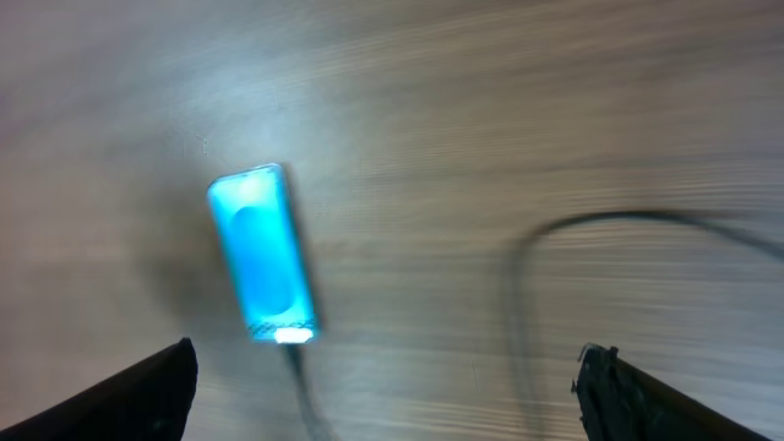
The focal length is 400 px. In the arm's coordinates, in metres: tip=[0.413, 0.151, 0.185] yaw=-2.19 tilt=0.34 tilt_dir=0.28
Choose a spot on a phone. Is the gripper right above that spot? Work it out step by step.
Phone: at (246, 195)
Going straight down, the gripper lands at: (465, 212)
Error right in the image ≈ -0.172 m
Error up in the image ≈ 0.004 m
Image right, in the arm's axes = (cos(yaw), sin(yaw)) = (cos(-2.19), sin(-2.19)) = (-0.580, -0.814)
Image up, in the arm's axes = (-sin(yaw), cos(yaw)) = (0.814, -0.580)
Move = error right · image right + error up · image up = -0.172 · (-0.580, -0.814) + 0.004 · (0.814, -0.580) = (0.103, 0.138) m
Target = tip + move = (0.413, 0.151) + (0.103, 0.138) = (0.516, 0.289) m
Distance to move = √(0.103² + 0.138²) = 0.172 m
Lined up (within 0.02 m)? 0.172 ≥ 0.02, so no
